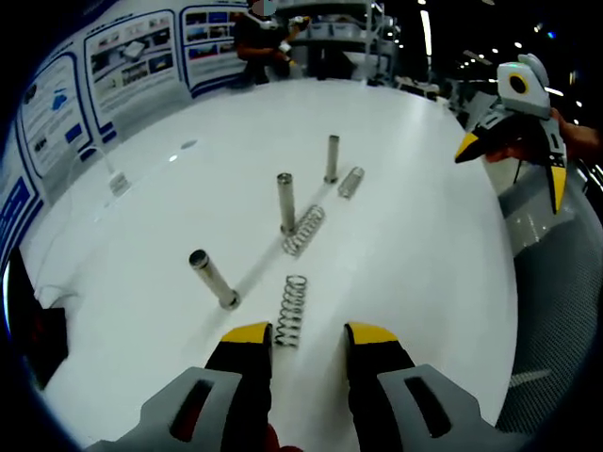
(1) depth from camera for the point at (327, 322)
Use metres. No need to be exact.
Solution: Around 0.13 m.
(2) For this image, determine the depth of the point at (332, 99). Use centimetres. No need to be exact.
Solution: The point at (332, 99) sits about 59 cm away.
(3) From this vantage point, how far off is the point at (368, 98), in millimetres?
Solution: Somewhere near 664 mm.
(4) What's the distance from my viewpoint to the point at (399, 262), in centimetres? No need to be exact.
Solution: Estimated at 16 cm.
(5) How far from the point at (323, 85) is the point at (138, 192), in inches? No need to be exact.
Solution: Roughly 42 in in a straight line.
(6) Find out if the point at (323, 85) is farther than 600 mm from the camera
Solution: Yes.
